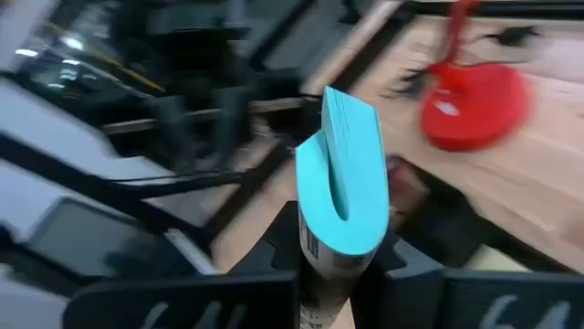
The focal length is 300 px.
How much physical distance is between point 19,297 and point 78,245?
0.319m

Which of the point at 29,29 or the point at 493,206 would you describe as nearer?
the point at 493,206

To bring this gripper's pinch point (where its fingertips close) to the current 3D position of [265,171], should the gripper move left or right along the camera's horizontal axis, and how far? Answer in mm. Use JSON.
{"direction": "left", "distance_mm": 84}

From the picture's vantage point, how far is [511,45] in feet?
1.499

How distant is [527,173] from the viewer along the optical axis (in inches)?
13.85

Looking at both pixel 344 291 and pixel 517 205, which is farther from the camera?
pixel 517 205

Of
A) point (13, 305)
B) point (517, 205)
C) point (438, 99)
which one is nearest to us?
point (517, 205)

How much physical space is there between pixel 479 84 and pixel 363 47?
352 mm

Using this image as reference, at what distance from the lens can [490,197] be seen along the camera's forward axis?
0.365m

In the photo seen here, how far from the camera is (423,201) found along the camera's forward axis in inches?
16.54

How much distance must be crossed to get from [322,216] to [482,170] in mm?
407

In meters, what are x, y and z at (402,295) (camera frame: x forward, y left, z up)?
(0.054, -0.020, -0.024)

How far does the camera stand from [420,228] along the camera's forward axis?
1.315ft

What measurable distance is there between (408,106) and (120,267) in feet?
5.992

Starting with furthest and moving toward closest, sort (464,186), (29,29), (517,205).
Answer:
(29,29), (464,186), (517,205)

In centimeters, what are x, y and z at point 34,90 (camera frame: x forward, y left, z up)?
(247.7, 222.3, 63.0)

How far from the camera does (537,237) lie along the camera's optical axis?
31.3 centimetres

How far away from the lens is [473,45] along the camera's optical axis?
0.513 metres

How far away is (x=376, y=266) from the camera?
0.066m

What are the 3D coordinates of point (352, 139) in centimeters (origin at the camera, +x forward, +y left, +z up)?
(6.9, -1.3, 0.6)

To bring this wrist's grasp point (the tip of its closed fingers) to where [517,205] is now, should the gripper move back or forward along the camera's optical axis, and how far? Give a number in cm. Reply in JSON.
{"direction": "forward", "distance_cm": 23.1}

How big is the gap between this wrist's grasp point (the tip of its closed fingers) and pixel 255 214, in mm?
579

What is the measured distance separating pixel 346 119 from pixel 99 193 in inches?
25.08

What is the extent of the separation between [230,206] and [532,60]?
644 mm

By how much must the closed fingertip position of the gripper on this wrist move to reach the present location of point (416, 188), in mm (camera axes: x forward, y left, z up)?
(330, -167, -17)

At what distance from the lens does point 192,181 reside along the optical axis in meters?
0.648
